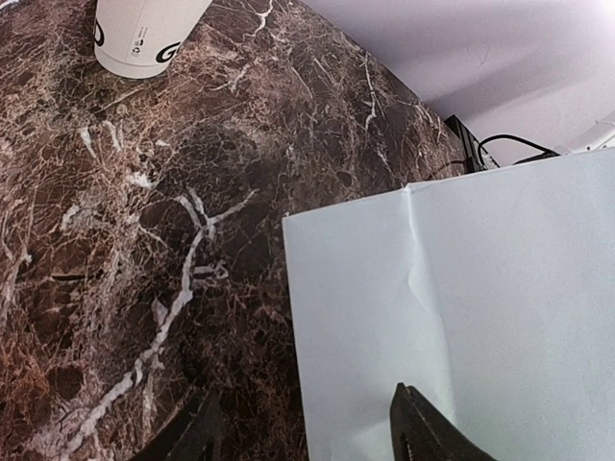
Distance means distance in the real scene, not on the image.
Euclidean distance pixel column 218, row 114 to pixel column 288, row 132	0.062 m.
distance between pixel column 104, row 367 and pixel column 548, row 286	0.188 m.
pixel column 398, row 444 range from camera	0.086 m.
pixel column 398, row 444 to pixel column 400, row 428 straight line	0.005 m.
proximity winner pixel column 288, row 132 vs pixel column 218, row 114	Pixel column 218, row 114.
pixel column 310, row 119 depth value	0.285 m.
